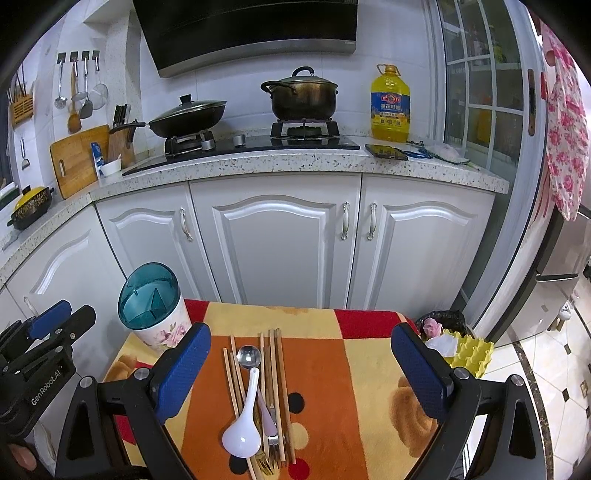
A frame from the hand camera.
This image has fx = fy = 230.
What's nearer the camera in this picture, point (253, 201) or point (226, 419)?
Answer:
Point (226, 419) sits closer.
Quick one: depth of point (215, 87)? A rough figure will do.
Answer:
I'd say 0.80 m.
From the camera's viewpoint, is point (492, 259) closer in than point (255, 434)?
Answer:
no
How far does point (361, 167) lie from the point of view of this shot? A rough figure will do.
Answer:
Looks like 0.47 m.
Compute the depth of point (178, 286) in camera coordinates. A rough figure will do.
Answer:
0.33 m, roughly.
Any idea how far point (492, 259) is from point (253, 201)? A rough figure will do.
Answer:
Close to 0.77 m.
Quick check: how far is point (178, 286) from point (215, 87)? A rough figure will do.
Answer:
About 1.02 m apart.
